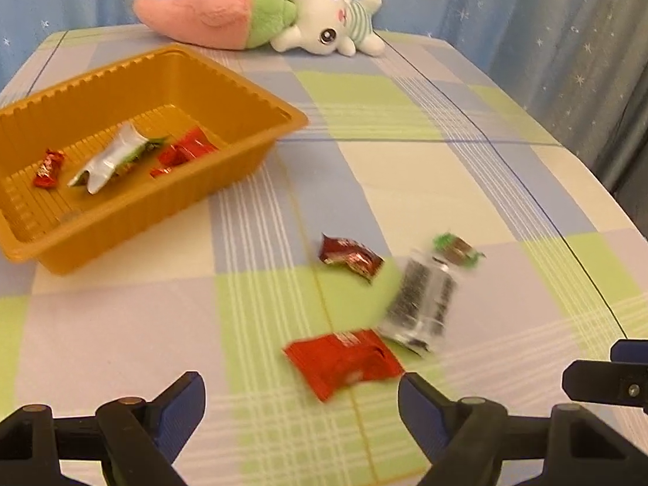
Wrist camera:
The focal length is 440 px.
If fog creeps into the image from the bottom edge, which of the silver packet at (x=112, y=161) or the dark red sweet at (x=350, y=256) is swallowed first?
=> The dark red sweet.
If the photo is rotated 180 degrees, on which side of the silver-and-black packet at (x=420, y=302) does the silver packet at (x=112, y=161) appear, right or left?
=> Right.
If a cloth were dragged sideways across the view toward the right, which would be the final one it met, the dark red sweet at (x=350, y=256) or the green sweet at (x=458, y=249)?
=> The green sweet.
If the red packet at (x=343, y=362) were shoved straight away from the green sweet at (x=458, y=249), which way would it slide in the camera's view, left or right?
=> Left.
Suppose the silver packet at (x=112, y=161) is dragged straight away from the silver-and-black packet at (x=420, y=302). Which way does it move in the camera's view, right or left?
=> Left.
